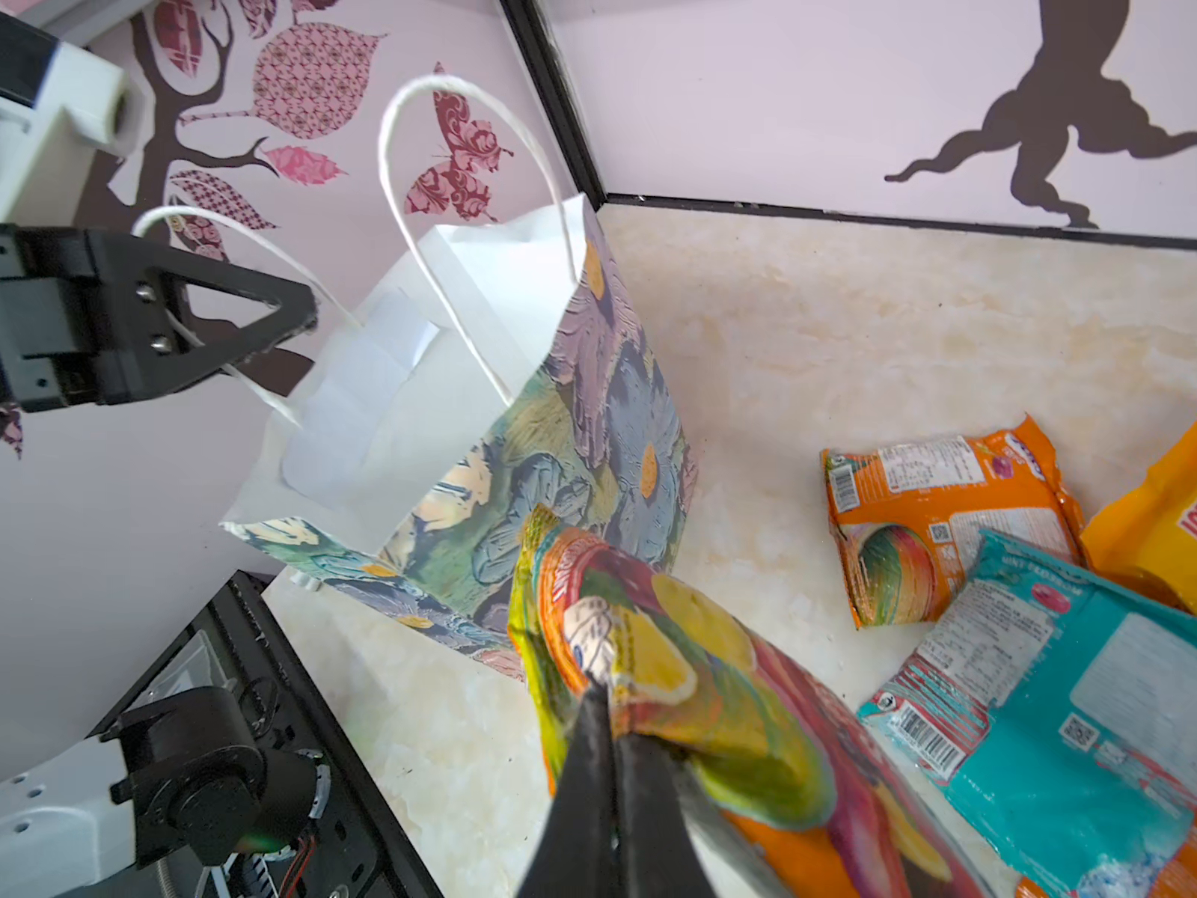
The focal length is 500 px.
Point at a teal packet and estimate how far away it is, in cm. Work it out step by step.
Pixel: (1074, 706)
Edge pixels: (993, 845), (1159, 605)
Apparent span = √((1159 - 993)² + (845 - 605)²) = 292 px
True span ≈ 14.5 cm
Distance = focal length · true span / apparent span = 500 · 14.5 / 292 = 24.8 cm
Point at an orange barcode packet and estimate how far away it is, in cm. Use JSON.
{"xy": [914, 497], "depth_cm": 35.6}
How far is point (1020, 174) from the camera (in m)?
0.496
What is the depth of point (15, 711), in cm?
51.9
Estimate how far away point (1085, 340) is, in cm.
40.9
